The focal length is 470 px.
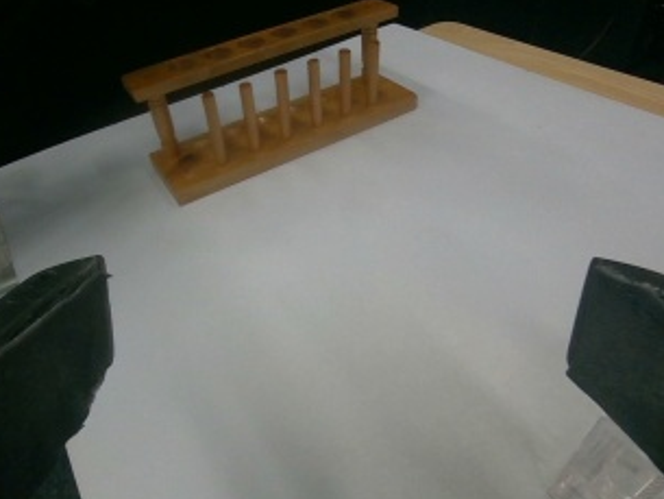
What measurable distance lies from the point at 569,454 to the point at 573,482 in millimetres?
14

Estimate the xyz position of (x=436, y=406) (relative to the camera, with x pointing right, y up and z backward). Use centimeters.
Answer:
(5.1, -7.8, -24.0)

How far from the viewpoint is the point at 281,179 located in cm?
38.0

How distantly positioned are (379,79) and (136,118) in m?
0.249

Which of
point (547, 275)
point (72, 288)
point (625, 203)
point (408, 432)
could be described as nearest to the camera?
point (72, 288)

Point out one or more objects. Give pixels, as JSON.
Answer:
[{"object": "wooden tube rack", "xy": [277, 94]}]

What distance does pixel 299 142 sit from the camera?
15.55 inches

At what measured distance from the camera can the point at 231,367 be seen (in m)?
0.257

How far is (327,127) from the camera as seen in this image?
406mm

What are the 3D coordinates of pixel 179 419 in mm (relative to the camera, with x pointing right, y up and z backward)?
(-78, -87, -235)

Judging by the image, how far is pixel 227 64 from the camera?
0.352 metres

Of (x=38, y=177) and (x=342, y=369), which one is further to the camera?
(x=38, y=177)

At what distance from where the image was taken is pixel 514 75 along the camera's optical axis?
1.604 feet

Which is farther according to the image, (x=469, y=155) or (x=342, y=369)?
(x=469, y=155)

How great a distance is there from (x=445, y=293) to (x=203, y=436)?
15.9 centimetres

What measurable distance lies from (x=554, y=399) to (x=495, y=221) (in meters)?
0.133

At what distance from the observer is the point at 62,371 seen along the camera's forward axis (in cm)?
6.7

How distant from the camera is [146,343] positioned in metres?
0.269
